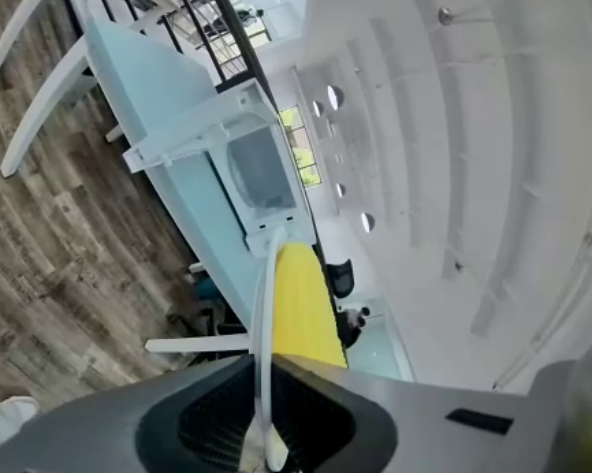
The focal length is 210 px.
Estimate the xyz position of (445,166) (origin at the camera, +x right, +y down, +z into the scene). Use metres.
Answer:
(2.861, -1.369, 3.587)

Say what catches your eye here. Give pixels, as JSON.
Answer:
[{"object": "corn", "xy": [304, 306]}, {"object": "plate", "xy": [264, 309]}]

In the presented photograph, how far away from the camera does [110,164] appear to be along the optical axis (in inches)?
36.30

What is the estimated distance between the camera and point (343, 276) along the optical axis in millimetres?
1409

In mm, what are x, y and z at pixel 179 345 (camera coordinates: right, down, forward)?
(-565, 539, 834)

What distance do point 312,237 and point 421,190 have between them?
16.077 feet

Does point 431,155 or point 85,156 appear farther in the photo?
point 431,155

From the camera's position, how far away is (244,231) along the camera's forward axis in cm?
76.7

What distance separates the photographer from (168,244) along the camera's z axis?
1306mm

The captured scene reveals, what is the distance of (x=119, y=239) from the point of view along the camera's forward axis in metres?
0.90

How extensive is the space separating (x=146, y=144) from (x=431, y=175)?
5047 millimetres

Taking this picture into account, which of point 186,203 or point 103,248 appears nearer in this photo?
point 186,203

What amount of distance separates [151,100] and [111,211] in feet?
2.86

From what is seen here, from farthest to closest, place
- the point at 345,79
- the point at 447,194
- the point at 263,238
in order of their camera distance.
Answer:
the point at 345,79
the point at 447,194
the point at 263,238

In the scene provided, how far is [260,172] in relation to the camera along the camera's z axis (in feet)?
2.40

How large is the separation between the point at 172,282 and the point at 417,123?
197.62 inches

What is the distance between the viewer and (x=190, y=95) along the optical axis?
596 millimetres

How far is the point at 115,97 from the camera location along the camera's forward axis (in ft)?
0.98
